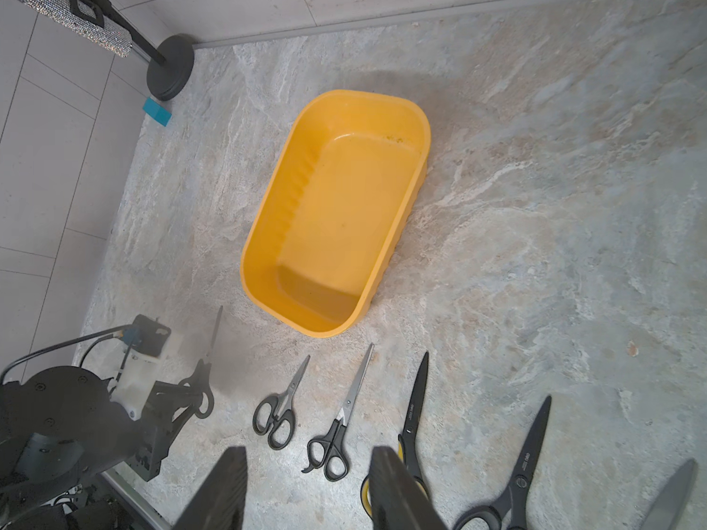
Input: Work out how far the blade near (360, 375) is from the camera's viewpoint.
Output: 0.374 meters.
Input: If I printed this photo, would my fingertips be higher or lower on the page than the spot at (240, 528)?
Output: Higher.
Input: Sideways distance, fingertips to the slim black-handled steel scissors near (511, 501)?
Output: Right 0.186 meters.
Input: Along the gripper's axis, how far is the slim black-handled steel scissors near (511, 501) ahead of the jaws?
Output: 0.113 meters.
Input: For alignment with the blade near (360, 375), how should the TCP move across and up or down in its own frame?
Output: Right 0.060 meters and down 0.174 meters.
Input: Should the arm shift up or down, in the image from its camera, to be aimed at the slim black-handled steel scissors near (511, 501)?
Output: Down.
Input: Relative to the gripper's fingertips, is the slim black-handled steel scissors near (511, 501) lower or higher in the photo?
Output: Lower.
